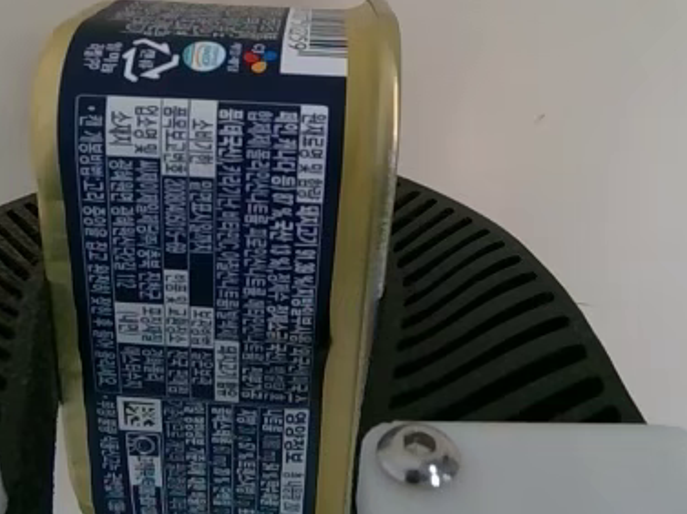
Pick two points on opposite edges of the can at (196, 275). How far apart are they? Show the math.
Physical size ≈ 4.8 cm
Opposite edges: (46, 275), (383, 275)
Size in pixels = 383 − 46 = 337 px
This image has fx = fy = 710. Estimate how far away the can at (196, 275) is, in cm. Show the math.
Depth = focal length × physical size / size in pixels = 710 × 4.8 / 337 = 10.1 cm
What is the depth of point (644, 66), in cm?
15.9
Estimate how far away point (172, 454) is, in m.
0.112
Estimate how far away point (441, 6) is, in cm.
15.9
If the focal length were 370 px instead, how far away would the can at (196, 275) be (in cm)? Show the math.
Depth = focal length × physical size / size in pixels = 370 × 4.8 / 337 = 5.3 cm
